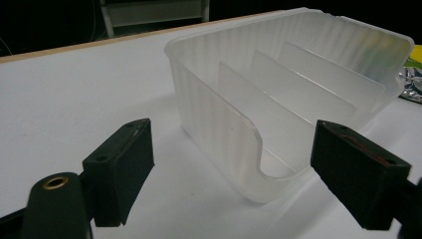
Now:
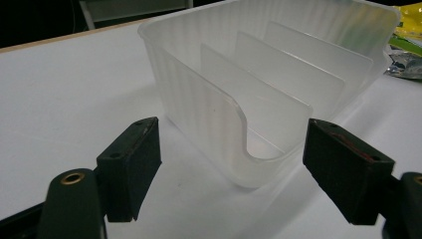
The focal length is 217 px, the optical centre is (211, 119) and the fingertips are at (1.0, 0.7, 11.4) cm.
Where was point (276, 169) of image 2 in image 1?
[286, 187]
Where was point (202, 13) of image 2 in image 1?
[223, 33]
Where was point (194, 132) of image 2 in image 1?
[209, 146]
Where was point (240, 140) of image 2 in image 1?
[254, 160]
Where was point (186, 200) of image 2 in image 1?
[197, 210]
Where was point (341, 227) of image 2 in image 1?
out of view
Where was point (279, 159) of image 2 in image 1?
[289, 178]
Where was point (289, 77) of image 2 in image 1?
[301, 98]
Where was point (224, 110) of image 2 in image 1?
[241, 129]
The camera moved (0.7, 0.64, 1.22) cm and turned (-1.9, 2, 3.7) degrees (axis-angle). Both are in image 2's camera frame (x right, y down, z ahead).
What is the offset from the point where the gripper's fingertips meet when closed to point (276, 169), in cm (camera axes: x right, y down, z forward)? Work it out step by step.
Match in image 1: (286, 187)
Lens distortion: small
Corrected for the turn = (286, 187) rotated by (1.9, -2, -3.7) degrees = (281, 174)
Parallax in x = 281 − 276 = 5 px, too small to triangulate
Depth ≈ 15.0 cm
Right of the camera = (x − centre x) × depth / focal length = (276 − 211) × 15.0 / 217 = 4.5 cm
Down from the camera = (y − centre y) × depth / focal length = (169 − 119) × 15.0 / 217 = 3.5 cm
Offset = (right, down, depth) − fingertips = (4.5, 3.5, 15.0) − (1.0, 0.7, 11.4) = (3.5, 2.8, 3.6) cm
If I closed now, would that point be between the fingertips? no
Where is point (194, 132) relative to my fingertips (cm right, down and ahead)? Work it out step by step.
Match in image 1: (209, 146)
Lens distortion: small
Corrected for the turn = (209, 146) rotated by (1.9, -2, -3.7) degrees = (203, 139)
Parallax in x = 203 − 194 = 9 px, too small to triangulate
Depth ≈ 18.5 cm
Right of the camera = (x − centre x) × depth / focal length = (194 − 211) × 18.5 / 217 = -1.4 cm
Down from the camera = (y − centre y) × depth / focal length = (132 − 119) × 18.5 / 217 = 1.1 cm
Offset = (right, down, depth) − fingertips = (-1.4, 1.1, 18.5) − (1.0, 0.7, 11.4) = (-2.4, 0.4, 7.1) cm
If I closed now, would that point be between the fingertips? no
